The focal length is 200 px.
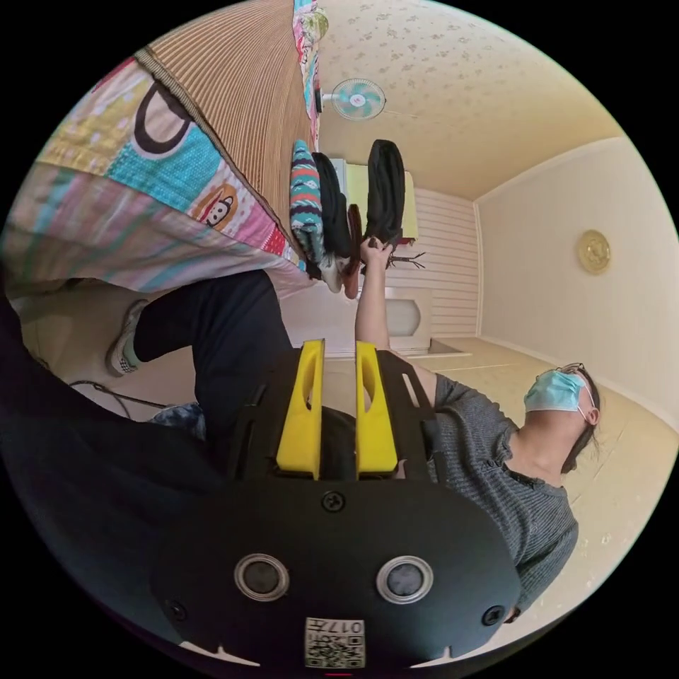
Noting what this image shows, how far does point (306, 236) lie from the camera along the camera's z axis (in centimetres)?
88.3

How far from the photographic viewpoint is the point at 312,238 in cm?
90.0
